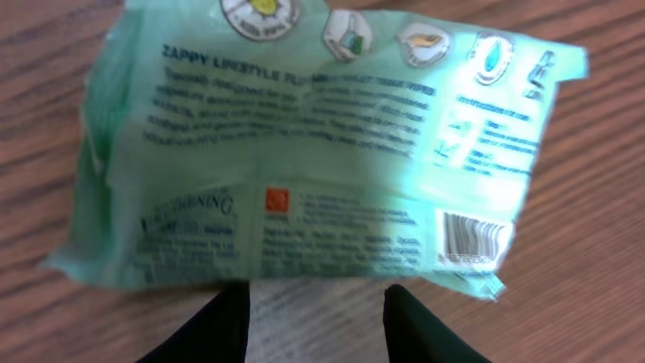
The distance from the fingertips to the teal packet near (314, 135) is 5 centimeters.
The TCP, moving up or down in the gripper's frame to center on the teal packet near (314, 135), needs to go 4 centimeters up.
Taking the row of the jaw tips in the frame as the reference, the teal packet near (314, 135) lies above it.
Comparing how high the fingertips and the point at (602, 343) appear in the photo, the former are higher.
